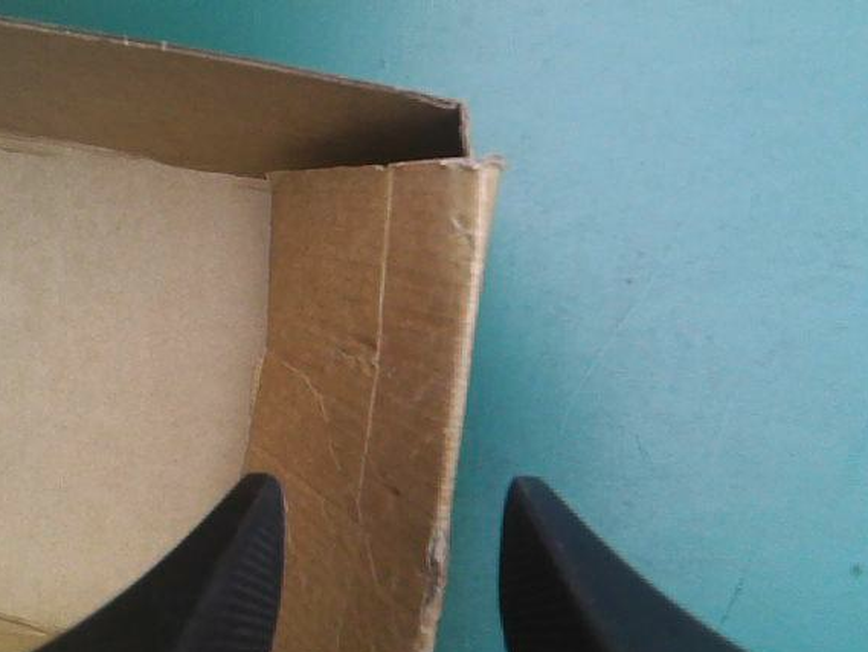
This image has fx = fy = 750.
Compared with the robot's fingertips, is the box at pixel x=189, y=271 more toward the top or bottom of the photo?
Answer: top
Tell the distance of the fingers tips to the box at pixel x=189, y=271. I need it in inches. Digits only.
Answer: 6.4
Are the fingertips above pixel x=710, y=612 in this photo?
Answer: yes
